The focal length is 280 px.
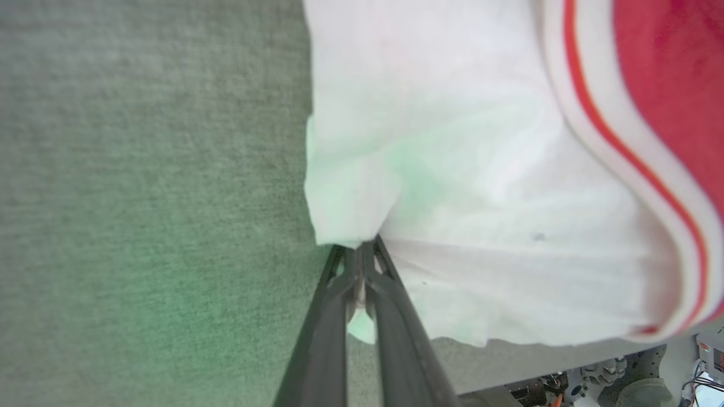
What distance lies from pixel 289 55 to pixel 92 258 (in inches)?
3.05

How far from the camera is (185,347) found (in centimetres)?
9.4

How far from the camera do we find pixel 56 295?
7.7cm

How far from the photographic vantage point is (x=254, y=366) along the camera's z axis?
0.103m

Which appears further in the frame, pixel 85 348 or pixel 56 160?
pixel 85 348

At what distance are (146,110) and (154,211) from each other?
0.085 ft

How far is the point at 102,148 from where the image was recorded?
0.064m

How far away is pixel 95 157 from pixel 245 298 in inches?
2.19

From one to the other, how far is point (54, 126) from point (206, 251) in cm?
4.6

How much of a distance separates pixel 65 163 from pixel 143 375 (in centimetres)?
8.1

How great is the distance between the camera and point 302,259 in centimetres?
9.1

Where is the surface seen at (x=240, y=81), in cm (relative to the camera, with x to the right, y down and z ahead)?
(-2.7, -2.7, 6.2)

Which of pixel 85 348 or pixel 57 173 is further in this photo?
pixel 85 348

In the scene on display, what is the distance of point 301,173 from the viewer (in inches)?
3.08

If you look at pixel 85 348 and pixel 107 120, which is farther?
pixel 85 348

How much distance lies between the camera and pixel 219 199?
0.072 meters

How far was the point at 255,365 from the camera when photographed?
0.103m

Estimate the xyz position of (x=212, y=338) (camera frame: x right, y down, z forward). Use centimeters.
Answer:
(-5.0, 4.7, 9.3)

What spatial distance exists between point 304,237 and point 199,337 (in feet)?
0.165

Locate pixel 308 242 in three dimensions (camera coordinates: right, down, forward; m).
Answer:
(-0.017, 0.014, 0.089)

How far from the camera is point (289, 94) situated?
0.217ft
